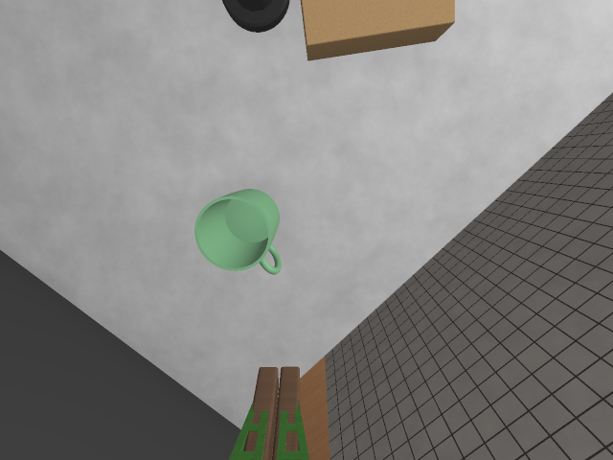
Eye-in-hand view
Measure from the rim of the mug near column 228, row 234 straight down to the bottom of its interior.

4.3 in.

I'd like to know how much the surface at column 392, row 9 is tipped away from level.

0 degrees.

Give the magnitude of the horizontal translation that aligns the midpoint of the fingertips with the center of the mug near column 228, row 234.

3.4 in.

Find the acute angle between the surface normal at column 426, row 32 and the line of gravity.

90 degrees.

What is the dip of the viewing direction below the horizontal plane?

77 degrees.

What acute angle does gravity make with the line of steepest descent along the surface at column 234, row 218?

90 degrees.

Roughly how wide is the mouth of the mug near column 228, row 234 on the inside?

3.4 in.

